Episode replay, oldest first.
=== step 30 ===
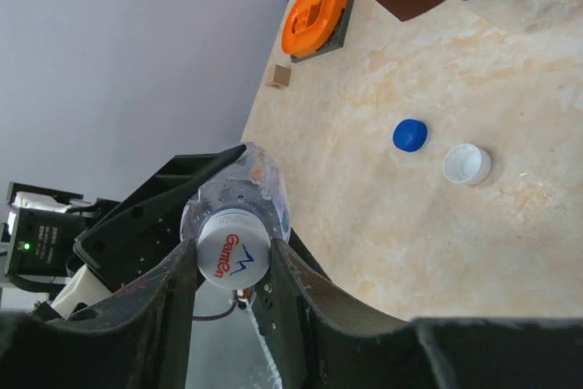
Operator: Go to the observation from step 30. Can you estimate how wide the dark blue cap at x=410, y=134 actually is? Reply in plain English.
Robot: Best guess: 2.9 centimeters.
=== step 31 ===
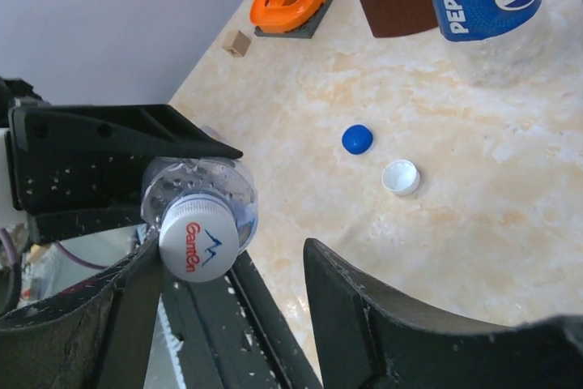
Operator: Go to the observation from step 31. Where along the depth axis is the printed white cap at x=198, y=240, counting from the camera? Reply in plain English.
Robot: The printed white cap at x=198, y=240 sits about 13.6 centimeters away.
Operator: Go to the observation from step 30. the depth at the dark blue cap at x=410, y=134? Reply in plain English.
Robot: 32.3 centimeters or so.
